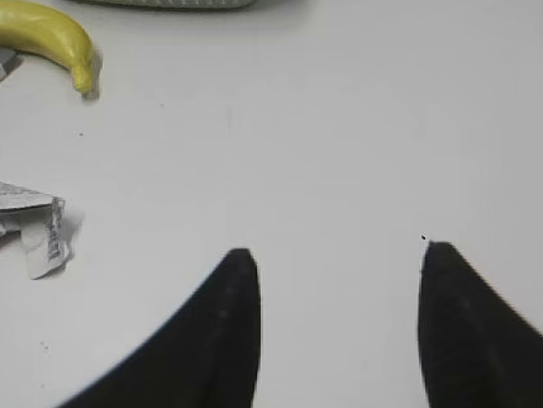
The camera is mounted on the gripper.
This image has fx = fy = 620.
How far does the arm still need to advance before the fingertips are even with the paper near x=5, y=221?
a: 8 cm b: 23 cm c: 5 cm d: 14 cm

b

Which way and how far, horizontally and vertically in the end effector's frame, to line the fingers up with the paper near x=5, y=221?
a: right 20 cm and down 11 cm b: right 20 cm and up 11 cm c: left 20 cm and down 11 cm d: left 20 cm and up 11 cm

c

